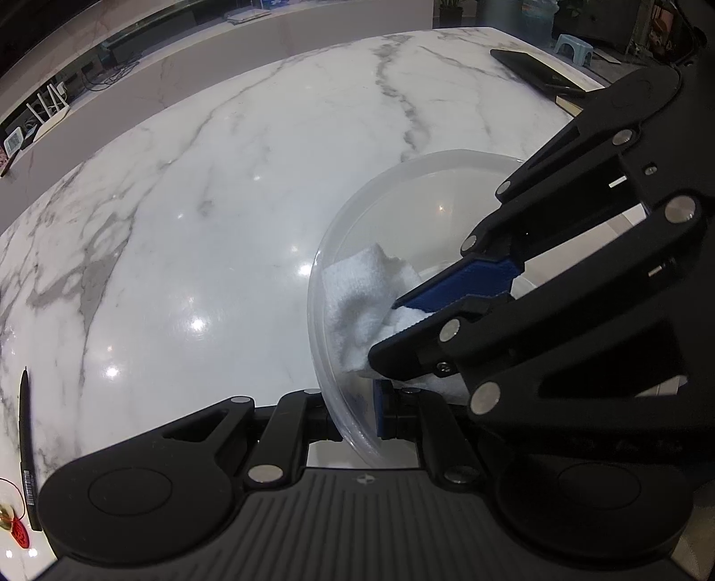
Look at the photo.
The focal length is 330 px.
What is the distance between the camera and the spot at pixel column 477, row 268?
3.8 in

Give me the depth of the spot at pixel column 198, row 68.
36.6 in

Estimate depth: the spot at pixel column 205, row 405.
6.5 in

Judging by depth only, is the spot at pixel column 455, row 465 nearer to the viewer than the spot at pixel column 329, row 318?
yep

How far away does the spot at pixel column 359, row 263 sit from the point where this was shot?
4.6 in

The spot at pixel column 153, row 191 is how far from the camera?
10.3 in

